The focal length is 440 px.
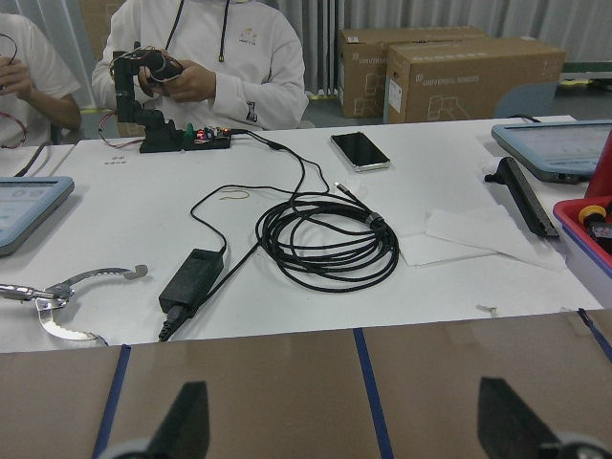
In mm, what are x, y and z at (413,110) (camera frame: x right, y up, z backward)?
(590, 667, -2489)

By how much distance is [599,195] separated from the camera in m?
0.748

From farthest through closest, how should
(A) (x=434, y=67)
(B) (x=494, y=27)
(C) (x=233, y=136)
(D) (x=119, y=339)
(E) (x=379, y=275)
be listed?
(B) (x=494, y=27)
(A) (x=434, y=67)
(C) (x=233, y=136)
(E) (x=379, y=275)
(D) (x=119, y=339)

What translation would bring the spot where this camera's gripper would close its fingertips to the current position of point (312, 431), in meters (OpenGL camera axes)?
(-0.008, -0.114, -0.217)

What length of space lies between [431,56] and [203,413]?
101.62 inches

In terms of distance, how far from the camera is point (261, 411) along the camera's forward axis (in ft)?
1.289

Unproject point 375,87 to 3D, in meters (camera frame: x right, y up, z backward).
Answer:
(0.429, 0.906, -2.836)

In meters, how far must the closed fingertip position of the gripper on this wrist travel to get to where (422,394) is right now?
0.275

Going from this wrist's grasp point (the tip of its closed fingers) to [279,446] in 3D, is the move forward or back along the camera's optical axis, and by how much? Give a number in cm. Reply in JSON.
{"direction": "forward", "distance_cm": 20.8}

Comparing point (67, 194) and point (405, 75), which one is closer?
point (67, 194)

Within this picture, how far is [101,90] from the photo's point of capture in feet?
4.084

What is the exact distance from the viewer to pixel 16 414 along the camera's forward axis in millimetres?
394

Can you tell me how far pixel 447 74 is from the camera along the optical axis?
2.399 m

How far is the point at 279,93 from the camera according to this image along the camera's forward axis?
1220 mm

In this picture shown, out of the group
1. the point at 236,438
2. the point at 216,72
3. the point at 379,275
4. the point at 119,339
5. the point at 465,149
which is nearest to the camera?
the point at 236,438

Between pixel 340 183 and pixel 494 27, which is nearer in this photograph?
pixel 340 183

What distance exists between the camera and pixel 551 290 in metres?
0.607

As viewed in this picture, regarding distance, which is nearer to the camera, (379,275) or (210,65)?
(379,275)

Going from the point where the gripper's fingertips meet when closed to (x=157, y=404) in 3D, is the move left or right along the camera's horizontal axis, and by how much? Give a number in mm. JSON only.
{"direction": "left", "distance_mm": 148}

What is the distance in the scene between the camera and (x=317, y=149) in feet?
3.165

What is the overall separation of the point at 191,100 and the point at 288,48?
360 mm

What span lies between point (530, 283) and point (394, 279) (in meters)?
0.187

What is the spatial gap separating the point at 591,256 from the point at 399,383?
393 millimetres

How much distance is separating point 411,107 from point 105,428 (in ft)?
7.810

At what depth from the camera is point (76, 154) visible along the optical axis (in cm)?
97.9

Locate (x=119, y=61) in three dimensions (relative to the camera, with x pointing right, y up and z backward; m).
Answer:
(-0.403, 0.359, -0.948)

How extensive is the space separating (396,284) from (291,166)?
381mm
